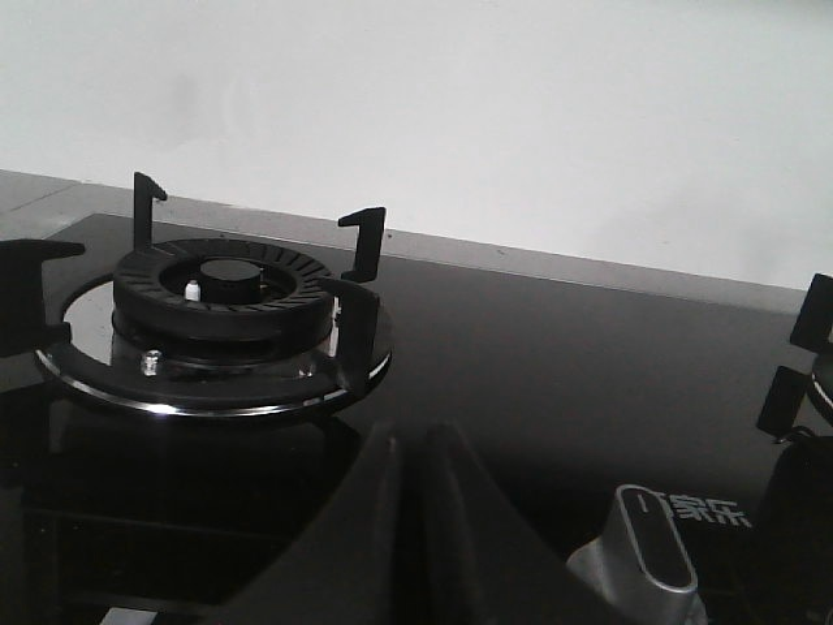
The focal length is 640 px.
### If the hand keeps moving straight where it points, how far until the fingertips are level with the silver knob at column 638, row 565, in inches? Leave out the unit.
1.5

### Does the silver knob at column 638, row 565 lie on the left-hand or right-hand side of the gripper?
right

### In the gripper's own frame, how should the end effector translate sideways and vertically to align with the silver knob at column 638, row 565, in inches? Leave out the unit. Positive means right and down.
2.4, 2.3

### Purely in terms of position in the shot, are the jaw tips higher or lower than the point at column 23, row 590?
higher

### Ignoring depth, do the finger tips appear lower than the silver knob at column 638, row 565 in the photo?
no

